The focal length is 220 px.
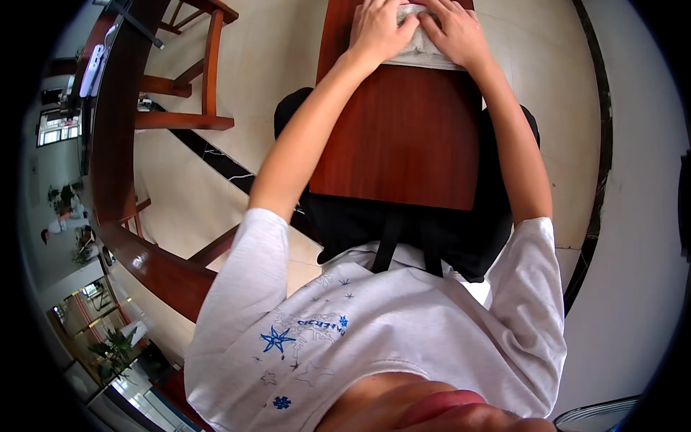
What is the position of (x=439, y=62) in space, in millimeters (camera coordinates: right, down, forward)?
(134, -239, 293)

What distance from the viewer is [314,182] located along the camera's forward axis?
0.382m

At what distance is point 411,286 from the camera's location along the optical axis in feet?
1.154

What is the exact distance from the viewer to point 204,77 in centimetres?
66.6

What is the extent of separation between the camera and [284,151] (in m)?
0.278

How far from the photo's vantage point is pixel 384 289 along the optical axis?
320 millimetres

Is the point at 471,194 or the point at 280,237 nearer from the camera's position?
the point at 280,237

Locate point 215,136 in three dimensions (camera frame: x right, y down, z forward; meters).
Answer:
(-0.711, -0.348, 0.897)

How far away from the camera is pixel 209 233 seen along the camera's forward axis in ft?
3.443

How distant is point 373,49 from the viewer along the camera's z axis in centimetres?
25.9

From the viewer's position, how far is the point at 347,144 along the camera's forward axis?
36.1cm

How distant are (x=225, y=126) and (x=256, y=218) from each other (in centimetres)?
83.9

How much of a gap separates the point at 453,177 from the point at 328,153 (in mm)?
213

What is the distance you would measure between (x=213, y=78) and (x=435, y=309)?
1.092 m

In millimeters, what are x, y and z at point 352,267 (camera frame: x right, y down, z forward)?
(-12, 111, 396)

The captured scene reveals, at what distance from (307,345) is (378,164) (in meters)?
0.280

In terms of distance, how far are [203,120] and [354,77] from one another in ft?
2.627

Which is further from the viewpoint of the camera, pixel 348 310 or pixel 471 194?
pixel 471 194

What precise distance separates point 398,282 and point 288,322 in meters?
0.193

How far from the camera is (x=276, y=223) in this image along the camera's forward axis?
0.902ft
